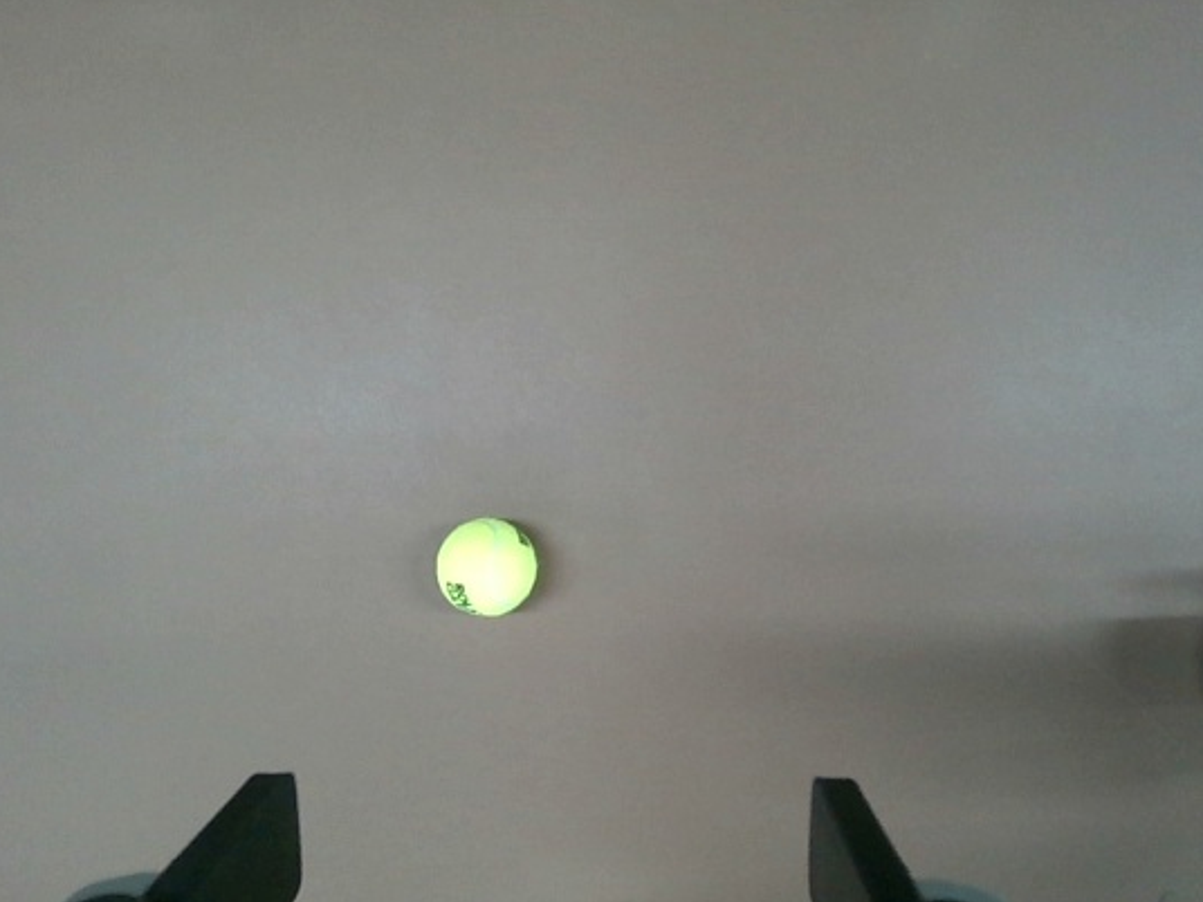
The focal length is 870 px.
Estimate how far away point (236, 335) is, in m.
0.640
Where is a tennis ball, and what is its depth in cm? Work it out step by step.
Location: (488, 568)
Opposite edges: (436, 567), (539, 567)
Apparent size = 539 - 436 = 103 px
True size ~ 7.0 cm
Depth = focal length * true size / apparent size = 870 * 7.0 / 103 = 59.1 cm
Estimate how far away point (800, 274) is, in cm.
61.7
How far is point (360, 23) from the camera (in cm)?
62.1
